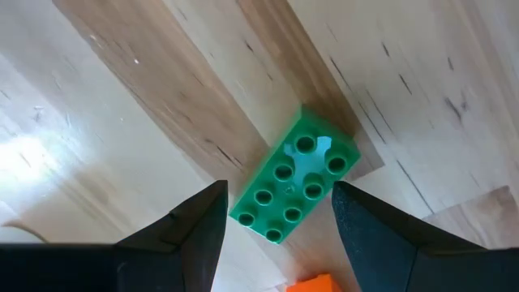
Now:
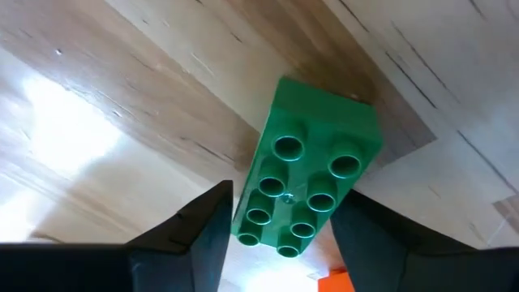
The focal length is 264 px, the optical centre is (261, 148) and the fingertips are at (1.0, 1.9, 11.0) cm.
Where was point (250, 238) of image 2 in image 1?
[248, 217]
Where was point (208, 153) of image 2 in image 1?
[223, 157]
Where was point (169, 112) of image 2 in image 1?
[205, 119]
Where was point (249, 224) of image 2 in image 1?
[251, 205]
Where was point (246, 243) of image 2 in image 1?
[243, 223]
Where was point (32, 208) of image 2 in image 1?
[27, 193]
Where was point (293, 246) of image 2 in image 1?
[280, 230]
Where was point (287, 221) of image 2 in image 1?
[279, 207]
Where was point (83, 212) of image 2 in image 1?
[82, 202]
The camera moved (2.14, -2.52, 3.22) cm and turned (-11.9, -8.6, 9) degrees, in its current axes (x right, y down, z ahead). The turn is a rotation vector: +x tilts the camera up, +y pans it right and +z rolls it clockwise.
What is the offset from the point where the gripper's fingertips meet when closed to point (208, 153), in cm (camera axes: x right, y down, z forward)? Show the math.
Same point in image 1: (223, 157)
Lens distortion: small
With the camera's turn undone = (223, 157) rotated by (11.9, 8.6, -9) degrees = (260, 105)
Shift in x = 260 - 208 = 52 px
Pixels from centre = 260 - 261 = -1 px
Depth = (focal length * move right - pixels from centre * move ahead) / shift = (264 * 2.14 - (-1) * 3.22) / 52 = (564.96 - (-3.22)) / 52 = 568.18 / 52 = 10.9 cm
Right of the camera = (x - centre x) * depth / focal length = (208 - 261) * 10.9 / 264 = -2.2 cm
Down from the camera = (y - centre y) * depth / focal length = (153 - 148) * 10.9 / 264 = 0.2 cm
Offset = (right, down, depth) - fingertips = (-2.2, 0.2, 10.9) - (1.0, 1.9, 11.0) = (-3.2, -1.7, -0.1) cm
Would closing now pinch that exact spot? maybe
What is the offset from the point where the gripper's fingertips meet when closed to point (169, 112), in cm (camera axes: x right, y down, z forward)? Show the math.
Same point in image 1: (205, 119)
Lens distortion: small
With the camera's turn undone = (205, 119) rotated by (11.9, 8.6, -9) degrees = (236, 69)
Shift in x = 236 - 169 = 67 px
Pixels from centre = 236 - 261 = -25 px
Depth = (focal length * move right - pixels from centre * move ahead) / shift = (264 * 2.14 - (-25) * 3.22) / 67 = (564.96 - (-80.5)) / 67 = 645.46 / 67 = 9.6 cm
Right of the camera = (x - centre x) * depth / focal length = (169 - 261) * 9.6 / 264 = -3.3 cm
Down from the camera = (y - centre y) * depth / focal length = (112 - 148) * 9.6 / 264 = -1.3 cm
Offset = (right, down, depth) - fingertips = (-3.3, -1.3, 9.6) - (1.0, 1.9, 11.0) = (-4.3, -3.2, -1.4) cm
Would closing now pinch that exact spot? no
